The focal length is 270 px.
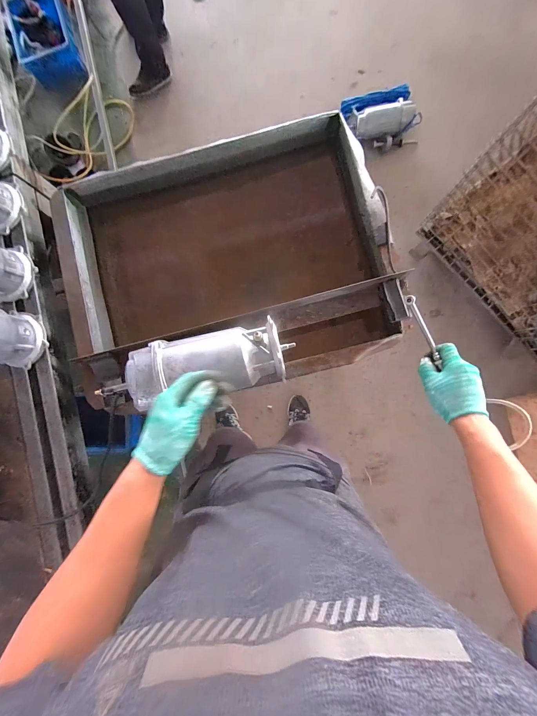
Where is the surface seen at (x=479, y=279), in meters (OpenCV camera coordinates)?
(0.971, -0.361, 1.226)

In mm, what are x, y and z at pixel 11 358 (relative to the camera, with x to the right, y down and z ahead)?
(-598, 0, 622)

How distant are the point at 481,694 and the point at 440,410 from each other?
345mm

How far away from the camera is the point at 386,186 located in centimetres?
142.5

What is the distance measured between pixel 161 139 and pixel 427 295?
5.760 ft

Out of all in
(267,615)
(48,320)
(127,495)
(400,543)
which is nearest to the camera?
(267,615)

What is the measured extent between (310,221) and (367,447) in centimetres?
113.6

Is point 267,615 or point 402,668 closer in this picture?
point 402,668

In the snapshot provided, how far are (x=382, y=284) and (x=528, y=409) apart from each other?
1168mm

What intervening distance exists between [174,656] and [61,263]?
0.779 m

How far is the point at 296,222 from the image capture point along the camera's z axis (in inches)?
31.02

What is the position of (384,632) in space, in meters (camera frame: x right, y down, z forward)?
(0.079, 0.188, 0.182)

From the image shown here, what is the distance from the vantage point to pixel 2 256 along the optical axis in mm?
593

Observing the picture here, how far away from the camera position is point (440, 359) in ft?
1.543

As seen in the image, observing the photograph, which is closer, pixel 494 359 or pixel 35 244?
pixel 35 244

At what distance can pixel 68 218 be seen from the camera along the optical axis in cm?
67.3

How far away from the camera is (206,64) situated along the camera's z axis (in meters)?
1.583

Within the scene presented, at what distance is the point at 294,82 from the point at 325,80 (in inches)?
7.20

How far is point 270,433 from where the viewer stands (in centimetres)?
139.3

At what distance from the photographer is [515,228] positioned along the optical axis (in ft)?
3.557

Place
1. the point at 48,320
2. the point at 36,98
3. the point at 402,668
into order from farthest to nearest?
the point at 36,98 → the point at 48,320 → the point at 402,668

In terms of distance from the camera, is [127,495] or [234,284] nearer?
[127,495]

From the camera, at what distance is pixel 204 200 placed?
0.736 metres
